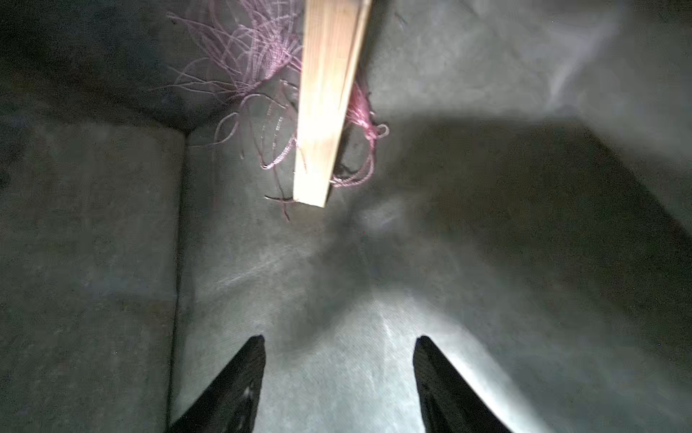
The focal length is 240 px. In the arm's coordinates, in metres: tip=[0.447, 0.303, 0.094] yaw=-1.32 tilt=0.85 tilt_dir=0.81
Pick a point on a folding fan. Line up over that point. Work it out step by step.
Folding fan: at (326, 101)
Going straight down, the gripper lands at: (399, 322)
Gap right in the image ~ -0.015 m
Gap up in the image ~ 0.114 m
Image right, in the arm's axes = (cos(yaw), sin(yaw)) = (cos(-1.32), sin(-1.32)) = (0.248, -0.969)
Image up, in the arm's axes = (-sin(yaw), cos(yaw)) = (0.969, 0.248)
Move = gap right * image right + gap up * image up = -0.015 * (0.248, -0.969) + 0.114 * (0.969, 0.248) = (0.107, 0.043) m
Goal = tip + move = (0.447, 0.303) + (0.107, 0.043) = (0.554, 0.346) m
Length of the move = sqrt(0.107**2 + 0.043**2) = 0.115 m
Lined up to begin with (within 0.02 m)? 0.115 >= 0.02, so no
